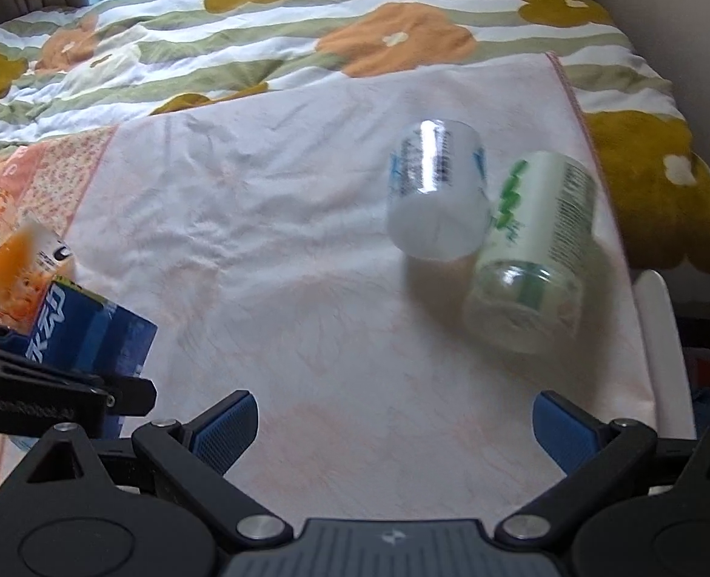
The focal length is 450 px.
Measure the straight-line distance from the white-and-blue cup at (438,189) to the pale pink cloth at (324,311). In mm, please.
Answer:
Roughly 101 millimeters
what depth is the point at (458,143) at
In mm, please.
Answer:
Roughly 260 millimeters
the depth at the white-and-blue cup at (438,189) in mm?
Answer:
Roughly 242 millimeters
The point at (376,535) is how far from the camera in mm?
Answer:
Roughly 56 millimeters
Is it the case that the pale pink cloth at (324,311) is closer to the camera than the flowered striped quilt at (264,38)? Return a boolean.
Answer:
True
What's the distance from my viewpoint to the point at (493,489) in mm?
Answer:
Roughly 214 millimeters
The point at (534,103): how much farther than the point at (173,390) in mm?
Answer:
Roughly 79 millimeters
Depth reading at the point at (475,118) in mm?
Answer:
Roughly 346 millimeters
